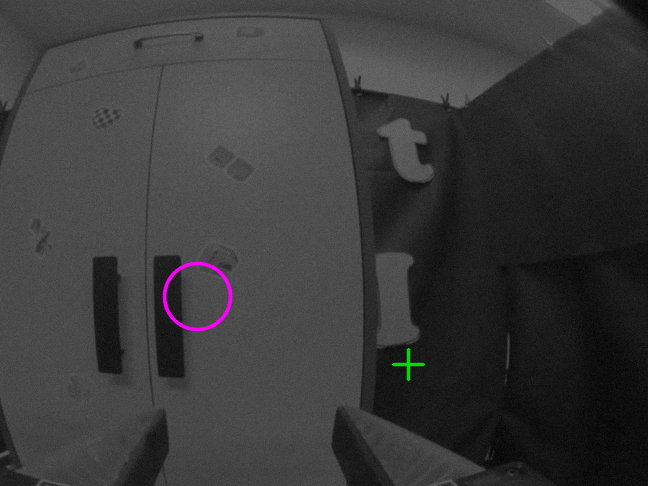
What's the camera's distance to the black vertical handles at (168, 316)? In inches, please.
approx. 12.7 inches
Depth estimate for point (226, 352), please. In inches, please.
approx. 13.9 inches
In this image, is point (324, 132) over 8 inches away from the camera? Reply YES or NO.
YES
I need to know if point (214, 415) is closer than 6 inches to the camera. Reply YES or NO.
NO
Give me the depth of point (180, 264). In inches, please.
approx. 13.2 inches
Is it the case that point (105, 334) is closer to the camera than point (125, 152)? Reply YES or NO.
YES
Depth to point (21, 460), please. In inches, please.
approx. 9.4 inches
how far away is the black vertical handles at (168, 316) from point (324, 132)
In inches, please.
approx. 12.9 inches
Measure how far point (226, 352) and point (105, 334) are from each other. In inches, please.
approx. 5.6 inches
